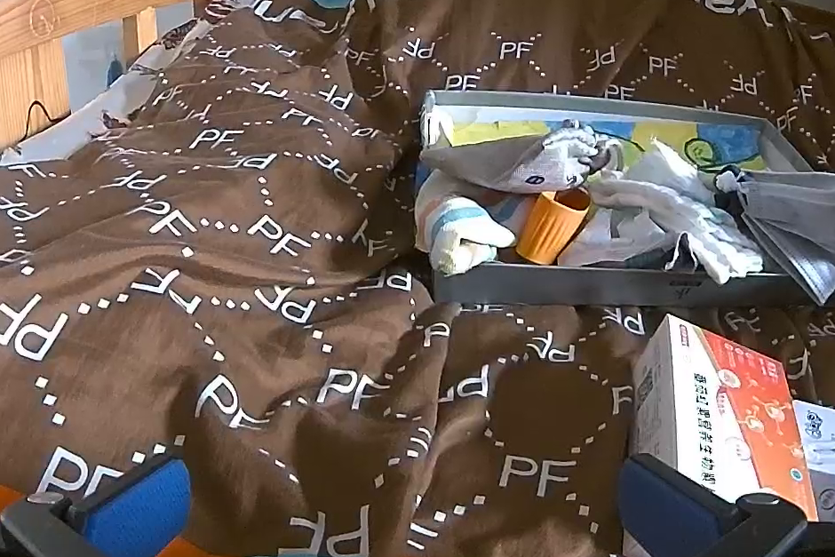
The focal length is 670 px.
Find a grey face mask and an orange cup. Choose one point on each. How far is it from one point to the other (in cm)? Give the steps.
Grey face mask: at (797, 221), depth ≈ 38.4 cm
Orange cup: at (552, 226), depth ≈ 39.5 cm
Gap in the image plane ≈ 17.0 cm
Depth gap = 39.5 − 38.4 = 1.1 cm
Total distance = √(gap in the image plane² + depth gap²) = √(17.0² + 1.1²) = 17.0 cm
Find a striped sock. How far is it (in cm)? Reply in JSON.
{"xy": [459, 230], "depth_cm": 36.9}
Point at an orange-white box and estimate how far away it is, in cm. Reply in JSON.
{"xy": [726, 408], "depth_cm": 28.1}
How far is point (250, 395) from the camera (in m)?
0.287
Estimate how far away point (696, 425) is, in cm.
26.6
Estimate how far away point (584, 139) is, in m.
0.439
